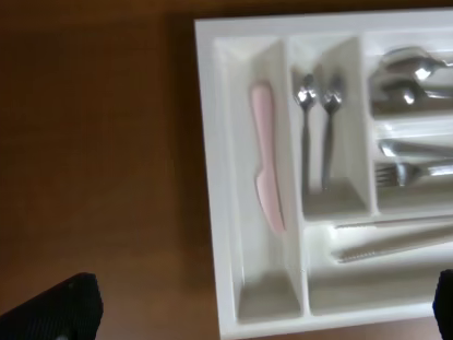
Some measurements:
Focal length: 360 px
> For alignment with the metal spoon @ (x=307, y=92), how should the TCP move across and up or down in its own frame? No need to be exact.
4 cm right, 4 cm down.
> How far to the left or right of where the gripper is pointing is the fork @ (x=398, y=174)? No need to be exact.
15 cm right.
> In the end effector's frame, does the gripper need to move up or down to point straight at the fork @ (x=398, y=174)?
Down.
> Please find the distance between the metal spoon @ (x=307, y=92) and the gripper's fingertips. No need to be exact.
Approximately 35 cm.
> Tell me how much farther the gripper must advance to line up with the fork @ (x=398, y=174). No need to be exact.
Approximately 31 cm.
